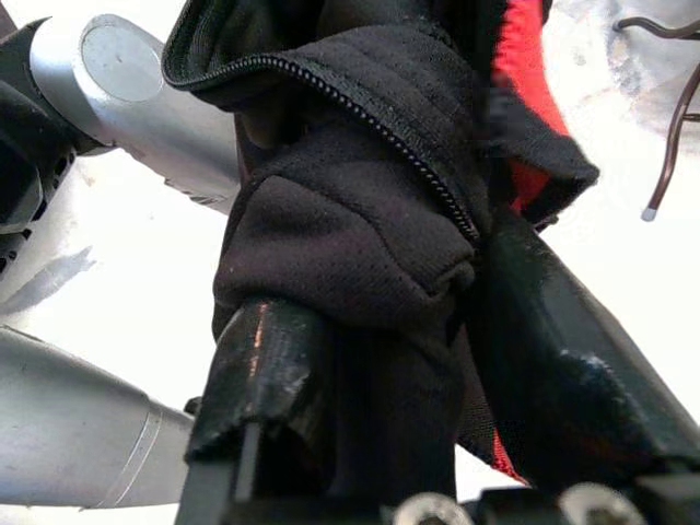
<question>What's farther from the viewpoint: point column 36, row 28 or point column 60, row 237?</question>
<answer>When point column 36, row 28 and point column 60, row 237 are compared by camera distance, the farther is point column 60, row 237.</answer>
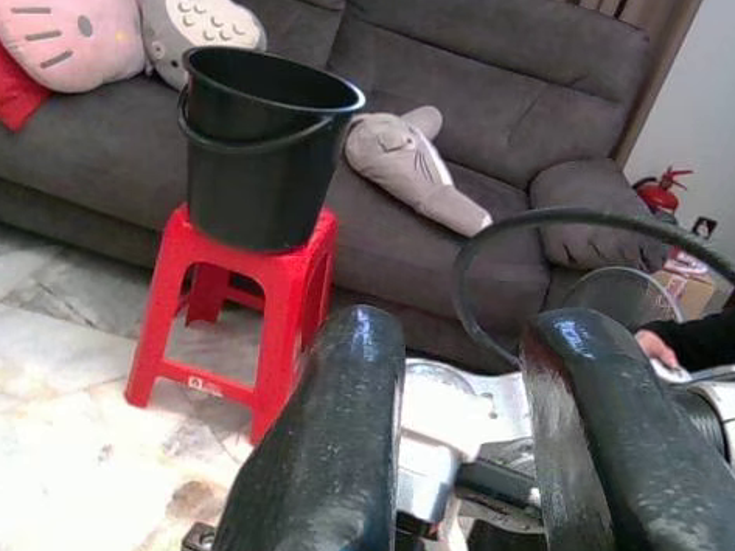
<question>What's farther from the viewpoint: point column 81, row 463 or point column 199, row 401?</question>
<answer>When point column 81, row 463 and point column 199, row 401 are compared by camera distance, the farther is point column 199, row 401.</answer>
